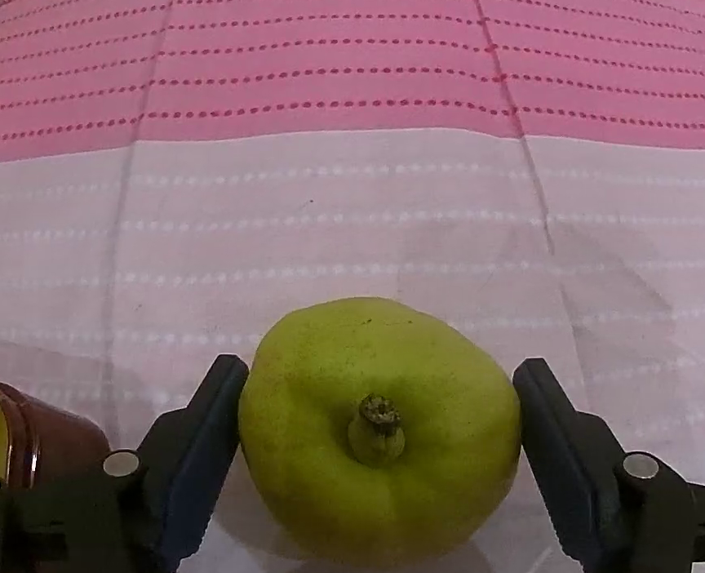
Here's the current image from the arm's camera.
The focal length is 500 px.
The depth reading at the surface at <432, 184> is 7 in.
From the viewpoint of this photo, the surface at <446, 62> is 8 in away.
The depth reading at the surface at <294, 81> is 8 in.
